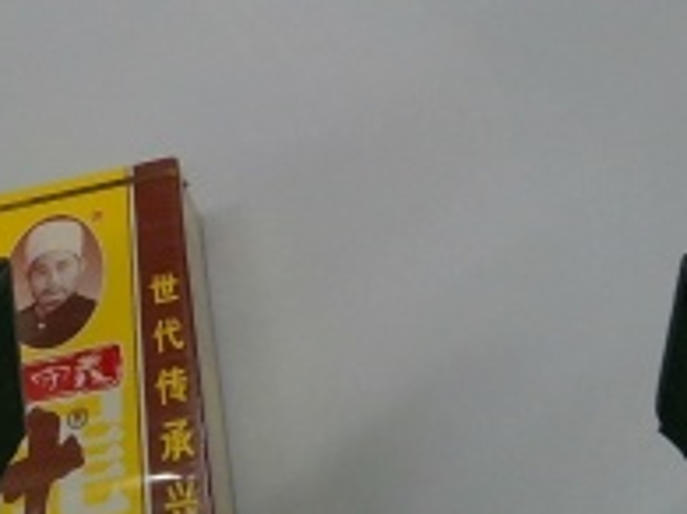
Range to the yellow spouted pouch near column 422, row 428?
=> no yellow spouted pouch visible
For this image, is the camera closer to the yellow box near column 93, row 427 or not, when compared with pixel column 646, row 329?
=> yes
